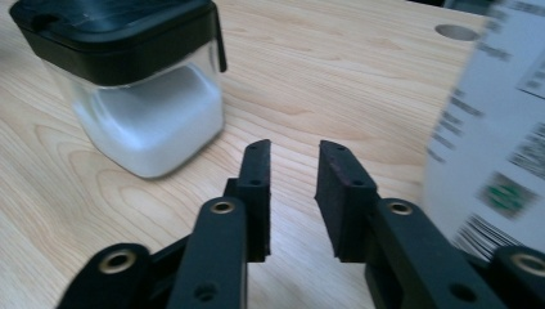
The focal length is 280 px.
[request] camera to the surface at 404,99 distance pls
(in cm) Leave out the unit.
[reply] 23.3
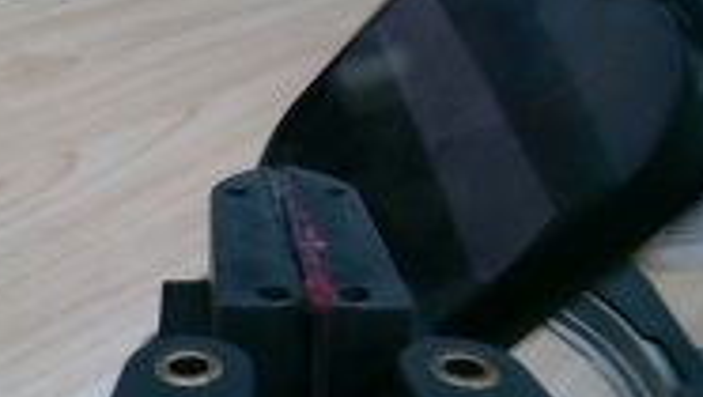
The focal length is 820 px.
[request] camera to the surface at 481,383 distance pls
(in cm) Leave out the unit.
[reply] 7.2
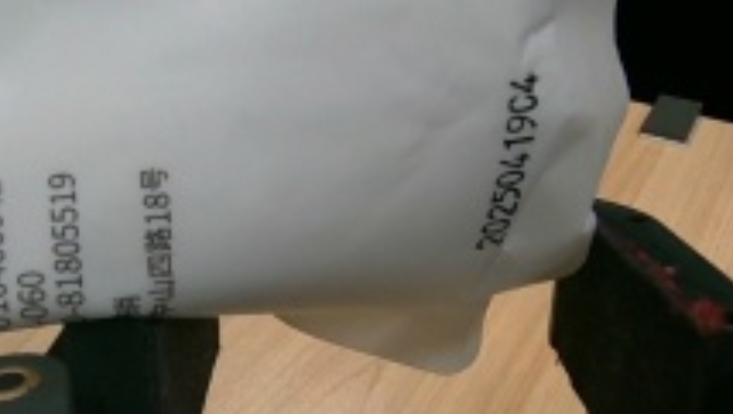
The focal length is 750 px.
[request] camera to the surface at 683,378 distance pls
(in cm) Leave out the unit.
[reply] 7.3
